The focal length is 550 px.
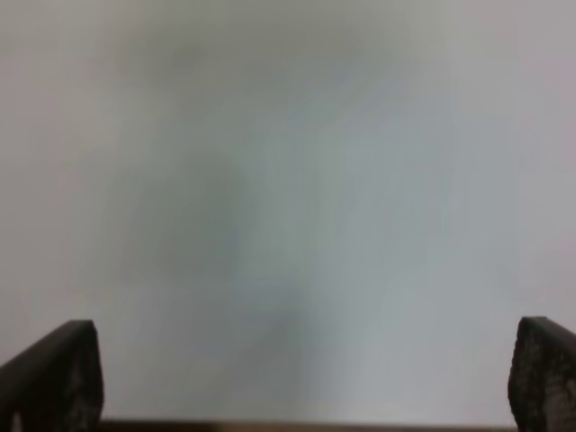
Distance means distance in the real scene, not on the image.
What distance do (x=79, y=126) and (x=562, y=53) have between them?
32.2 cm

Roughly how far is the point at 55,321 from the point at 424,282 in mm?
216

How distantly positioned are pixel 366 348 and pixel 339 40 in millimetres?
201

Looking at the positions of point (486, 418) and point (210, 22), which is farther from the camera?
point (210, 22)

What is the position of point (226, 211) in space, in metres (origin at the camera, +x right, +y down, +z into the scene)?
(-0.039, -0.004, 0.336)

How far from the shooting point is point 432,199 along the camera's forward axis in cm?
34.6

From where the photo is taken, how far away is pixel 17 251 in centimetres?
32.3

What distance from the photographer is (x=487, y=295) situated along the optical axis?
13.05 inches

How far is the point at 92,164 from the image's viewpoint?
0.339m

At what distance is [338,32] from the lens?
37.0cm

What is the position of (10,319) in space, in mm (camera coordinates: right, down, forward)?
(-158, 58, 313)

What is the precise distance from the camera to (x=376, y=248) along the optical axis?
335mm

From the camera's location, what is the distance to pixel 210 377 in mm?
310

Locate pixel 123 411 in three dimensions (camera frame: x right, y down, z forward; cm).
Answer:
(-9.1, 10.7, 30.3)

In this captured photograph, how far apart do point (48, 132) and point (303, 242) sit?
0.172 metres

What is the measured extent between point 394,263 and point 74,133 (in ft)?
0.699

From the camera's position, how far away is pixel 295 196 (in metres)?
0.341

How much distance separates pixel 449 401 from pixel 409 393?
0.076 feet

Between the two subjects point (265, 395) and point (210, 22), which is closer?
point (265, 395)

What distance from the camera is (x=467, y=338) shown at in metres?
0.324
